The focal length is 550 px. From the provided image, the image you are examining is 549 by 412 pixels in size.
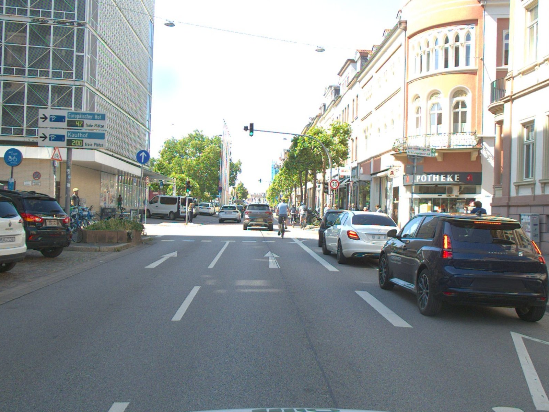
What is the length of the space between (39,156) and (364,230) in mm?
29432

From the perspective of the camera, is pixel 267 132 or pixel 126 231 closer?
pixel 126 231

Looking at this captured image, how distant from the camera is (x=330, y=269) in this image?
13.7m

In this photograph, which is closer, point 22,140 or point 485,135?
point 485,135

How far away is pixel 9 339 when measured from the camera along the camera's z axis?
6250 millimetres

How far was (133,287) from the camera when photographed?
1000cm

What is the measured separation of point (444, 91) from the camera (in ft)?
116

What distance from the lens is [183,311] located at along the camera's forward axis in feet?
26.0

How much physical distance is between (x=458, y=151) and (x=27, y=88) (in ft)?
100

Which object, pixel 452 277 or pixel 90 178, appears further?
pixel 90 178

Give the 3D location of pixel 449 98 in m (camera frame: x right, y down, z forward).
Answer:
(11.09, -6.49, 35.17)

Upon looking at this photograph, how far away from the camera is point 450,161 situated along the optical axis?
114ft

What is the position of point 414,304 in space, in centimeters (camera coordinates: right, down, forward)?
(230, 153, 914)

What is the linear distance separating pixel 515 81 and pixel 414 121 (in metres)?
15.4

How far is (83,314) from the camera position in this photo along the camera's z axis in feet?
25.1

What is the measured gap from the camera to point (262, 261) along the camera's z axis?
49.0ft

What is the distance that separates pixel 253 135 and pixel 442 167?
1248cm

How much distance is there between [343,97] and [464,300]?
189 feet

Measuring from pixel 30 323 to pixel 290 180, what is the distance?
70496 millimetres

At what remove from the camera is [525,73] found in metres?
21.6

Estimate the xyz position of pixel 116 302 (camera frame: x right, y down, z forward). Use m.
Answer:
(-2.47, 1.44, 8.64)

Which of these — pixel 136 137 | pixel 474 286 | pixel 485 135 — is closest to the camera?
pixel 474 286

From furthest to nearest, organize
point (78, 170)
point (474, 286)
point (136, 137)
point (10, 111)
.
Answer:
point (136, 137), point (78, 170), point (10, 111), point (474, 286)
